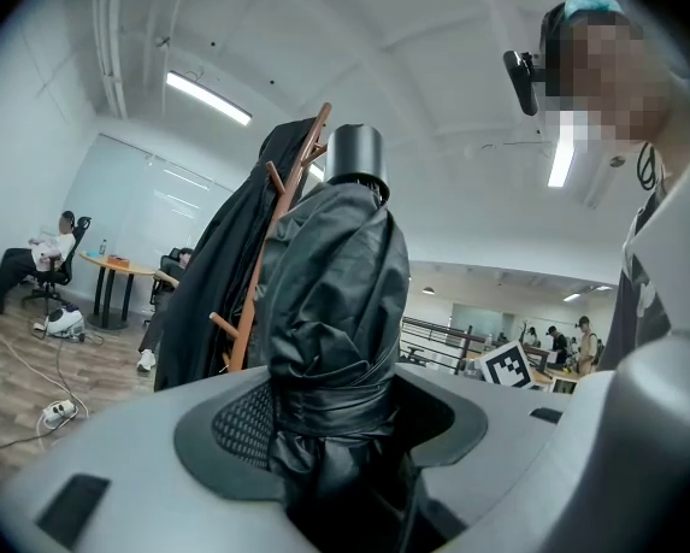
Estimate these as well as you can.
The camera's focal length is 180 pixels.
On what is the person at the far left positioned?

On a black office chair.

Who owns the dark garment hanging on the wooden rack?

The photo cannot show that.

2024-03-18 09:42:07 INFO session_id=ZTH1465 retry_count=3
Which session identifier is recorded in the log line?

The recorded session identifier is ZTH1465.

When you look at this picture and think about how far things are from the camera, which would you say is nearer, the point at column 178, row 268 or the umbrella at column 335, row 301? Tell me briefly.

The umbrella at column 335, row 301, I think.

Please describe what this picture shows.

The picture shows a wide-angle view of a bright indoor workspace, with a pleated black wrapped object rising from a grey surface in the foreground and several people in the surroundings.

